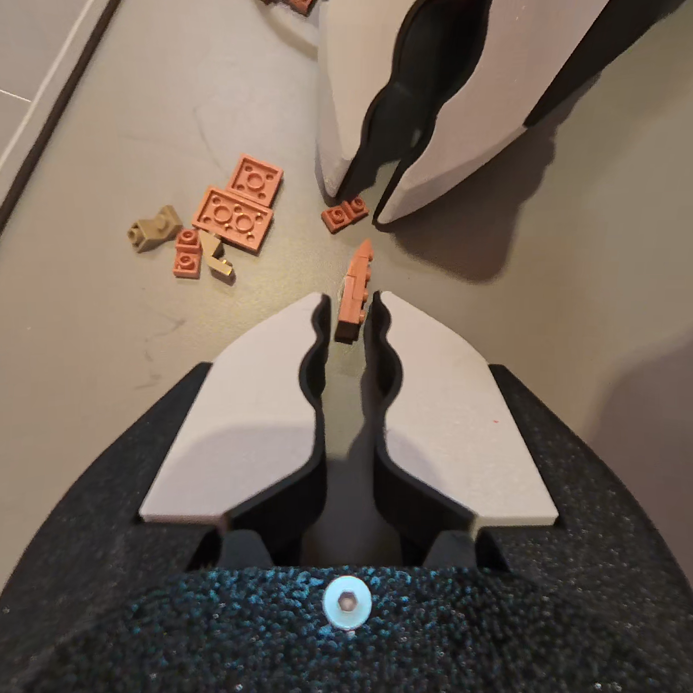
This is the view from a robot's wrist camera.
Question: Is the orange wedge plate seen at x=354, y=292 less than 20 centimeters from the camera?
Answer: Yes.

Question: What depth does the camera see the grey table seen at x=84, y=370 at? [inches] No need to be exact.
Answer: 5 inches.

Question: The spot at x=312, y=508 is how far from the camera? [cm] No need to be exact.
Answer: 8 centimeters.

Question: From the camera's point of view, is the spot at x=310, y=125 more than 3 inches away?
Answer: Yes.

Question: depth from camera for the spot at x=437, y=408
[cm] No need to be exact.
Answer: 8 centimeters.

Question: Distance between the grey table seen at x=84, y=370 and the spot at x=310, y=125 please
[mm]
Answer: 119 millimeters.

